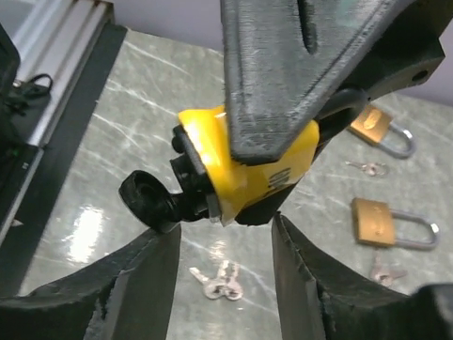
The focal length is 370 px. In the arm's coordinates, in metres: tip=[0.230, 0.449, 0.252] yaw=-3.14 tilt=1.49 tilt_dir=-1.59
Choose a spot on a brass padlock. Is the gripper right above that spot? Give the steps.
Brass padlock: at (374, 217)
Going straight down, the gripper lands at: (224, 224)
Gap right in the picture ~ 0.224 m
Gap up in the picture ~ 0.146 m
Picture right, in the arm's axes = (cos(yaw), sin(yaw)) = (cos(-3.14), sin(-3.14)) = (-1.000, -0.002)
Picture up, in the arm's axes = (-sin(yaw), cos(yaw)) = (0.002, -1.000)
Move = gap right * picture right + gap up * picture up = 0.224 * (-1.000, -0.002) + 0.146 * (0.002, -1.000) = (-0.224, -0.146) m
New position = tip + move = (0.230, 0.449) + (-0.224, -0.146) = (0.006, 0.303) m
Distance to move = sqrt((-0.224)**2 + (-0.146)**2) = 0.267 m
Lined up (within 0.02 m)? 0.267 >= 0.02, so no
